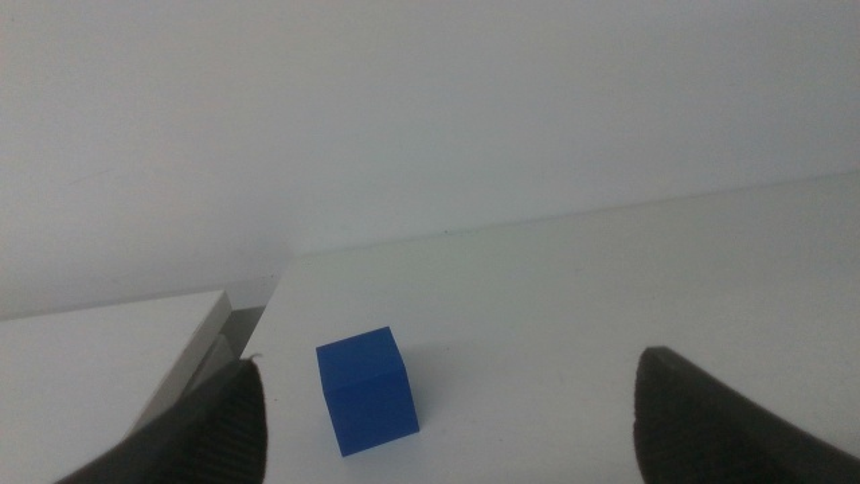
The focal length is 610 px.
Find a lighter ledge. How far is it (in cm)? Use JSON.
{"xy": [109, 356], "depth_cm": 54.0}
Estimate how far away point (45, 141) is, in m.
0.612
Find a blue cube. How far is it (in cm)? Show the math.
Location: (366, 391)
Edges: (351, 336), (382, 442)
Apparent span = √((382 − 351)² + (442 − 336)²) = 110 px
Real span ≈ 6.9 cm
Distance = focal length × real span / apparent span = 610 × 6.9 / 110 = 38.3 cm
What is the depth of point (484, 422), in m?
0.383
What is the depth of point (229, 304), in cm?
63.1
